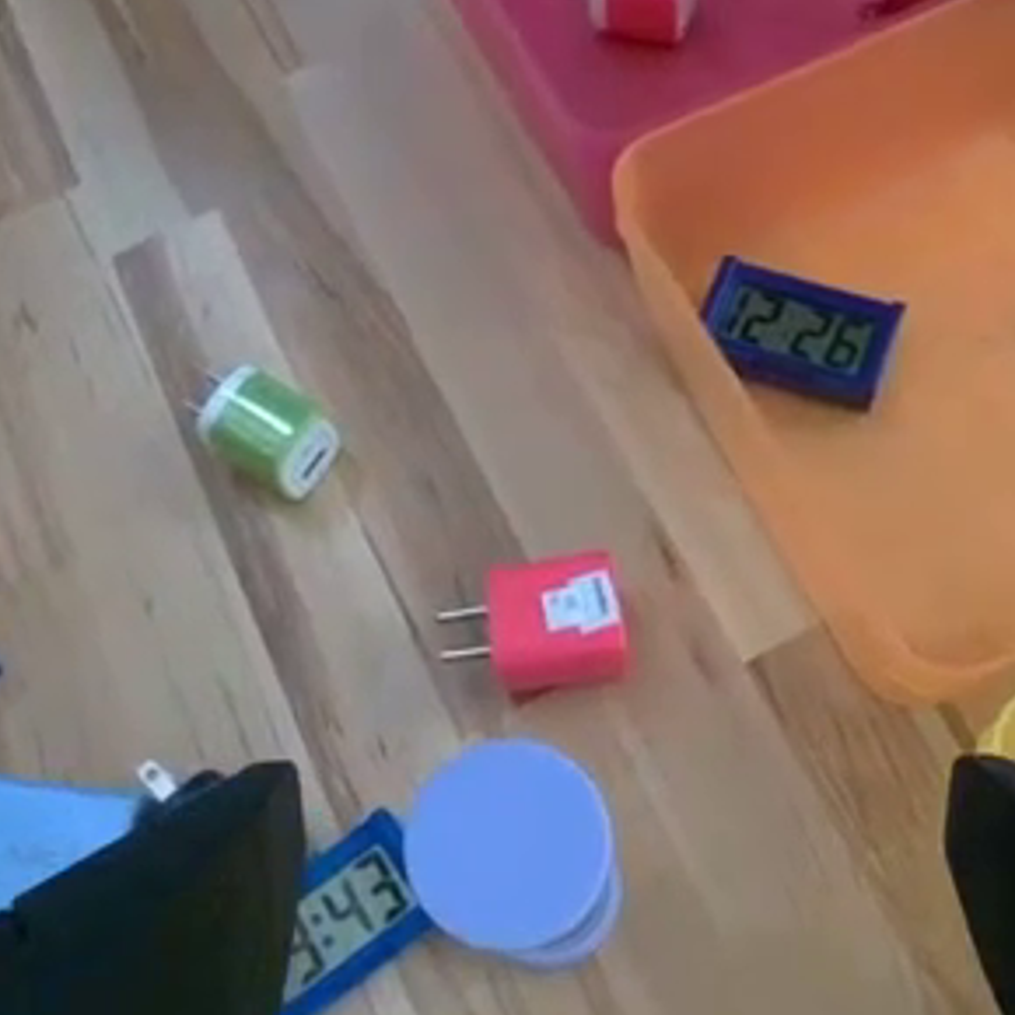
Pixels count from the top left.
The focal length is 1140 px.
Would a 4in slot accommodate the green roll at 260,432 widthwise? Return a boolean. true
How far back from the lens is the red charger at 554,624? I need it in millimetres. Estimated at 322mm.
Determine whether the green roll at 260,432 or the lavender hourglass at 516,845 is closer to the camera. The lavender hourglass, by the look of it.
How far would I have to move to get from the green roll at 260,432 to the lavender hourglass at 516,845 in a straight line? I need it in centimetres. They're about 18.2cm apart.
